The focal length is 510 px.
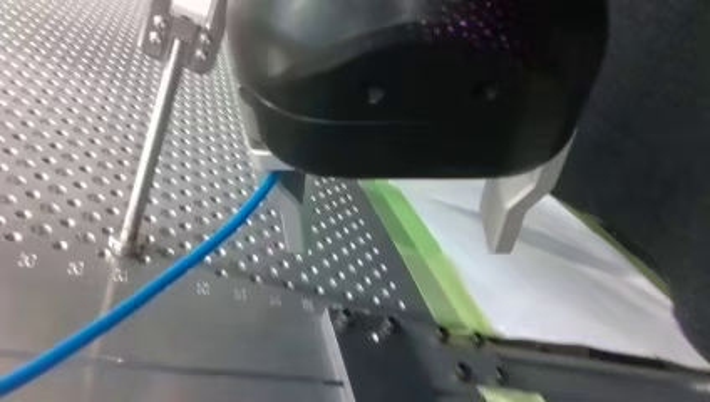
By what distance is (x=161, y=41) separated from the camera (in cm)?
22.0

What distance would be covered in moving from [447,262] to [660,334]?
0.816 feet

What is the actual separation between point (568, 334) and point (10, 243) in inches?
15.01

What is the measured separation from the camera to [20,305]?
0.212 metres

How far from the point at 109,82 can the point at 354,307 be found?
0.980 ft

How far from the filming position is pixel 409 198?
51.4 cm

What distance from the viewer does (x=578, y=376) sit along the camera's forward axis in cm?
37.4

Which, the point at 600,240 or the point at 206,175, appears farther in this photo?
the point at 600,240

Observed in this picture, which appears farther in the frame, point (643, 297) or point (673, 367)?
point (643, 297)

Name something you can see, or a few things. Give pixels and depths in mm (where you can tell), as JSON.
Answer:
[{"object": "cable", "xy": [169, 273]}, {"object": "upright post", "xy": [153, 159], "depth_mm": 250}]

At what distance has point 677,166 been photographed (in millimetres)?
654

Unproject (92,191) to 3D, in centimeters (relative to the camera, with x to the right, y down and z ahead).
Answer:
(-15.7, -1.5, 29.9)

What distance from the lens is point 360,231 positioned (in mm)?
405

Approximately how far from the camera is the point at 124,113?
0.403m

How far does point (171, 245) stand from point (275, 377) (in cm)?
10.2

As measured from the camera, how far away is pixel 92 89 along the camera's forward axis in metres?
0.417

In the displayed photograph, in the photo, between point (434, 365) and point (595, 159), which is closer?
point (434, 365)

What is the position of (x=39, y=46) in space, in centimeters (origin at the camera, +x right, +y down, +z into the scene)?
(-27.7, -14.7, 43.9)
